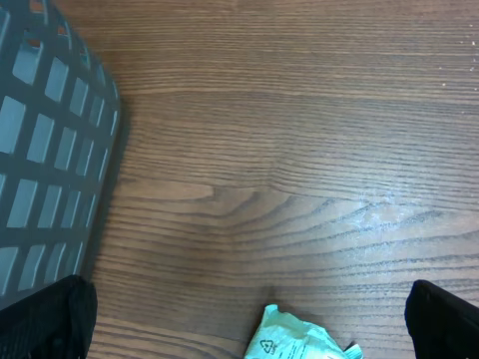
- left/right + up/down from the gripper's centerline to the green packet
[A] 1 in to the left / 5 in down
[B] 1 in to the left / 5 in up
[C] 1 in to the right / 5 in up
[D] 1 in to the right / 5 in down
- [D] 1 in to the right / 5 in down
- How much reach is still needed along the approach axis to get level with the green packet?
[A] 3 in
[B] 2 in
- [A] 3 in
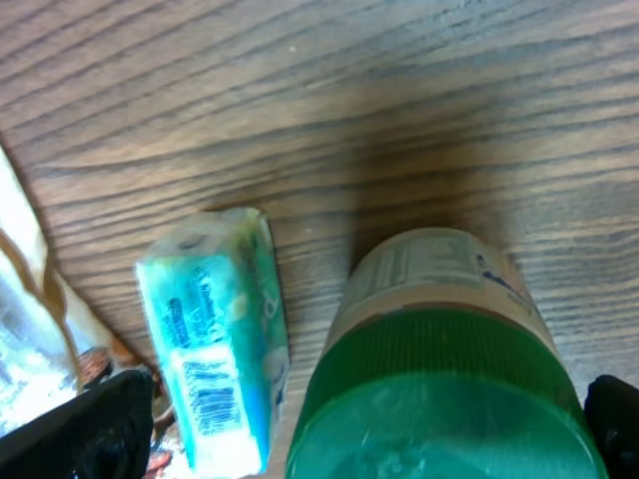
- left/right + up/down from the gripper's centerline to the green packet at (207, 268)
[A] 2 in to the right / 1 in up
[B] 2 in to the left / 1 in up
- [B] 2 in to the left / 1 in up
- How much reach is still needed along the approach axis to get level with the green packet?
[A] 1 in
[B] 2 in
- [A] 1 in
